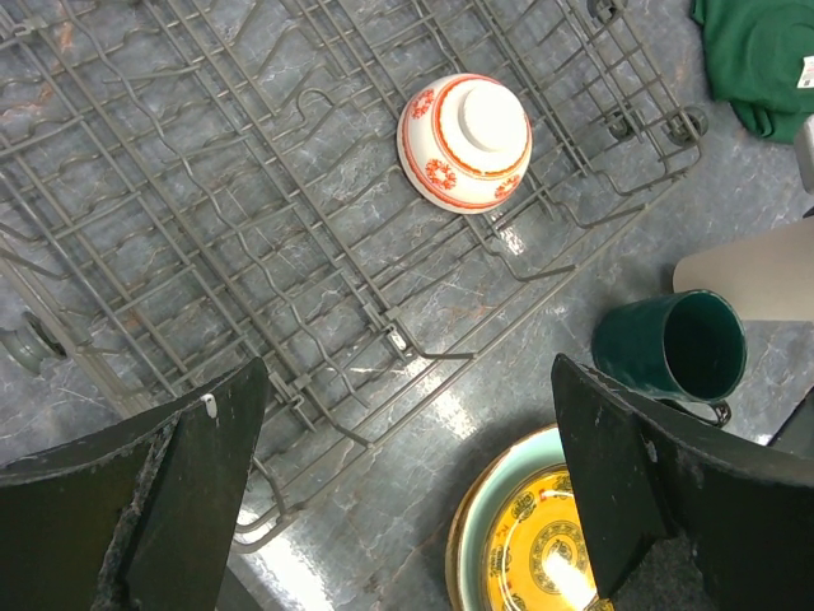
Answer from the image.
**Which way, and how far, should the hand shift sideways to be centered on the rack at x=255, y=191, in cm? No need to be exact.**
left: 11 centimeters

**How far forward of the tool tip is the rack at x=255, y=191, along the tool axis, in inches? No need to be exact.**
9 inches

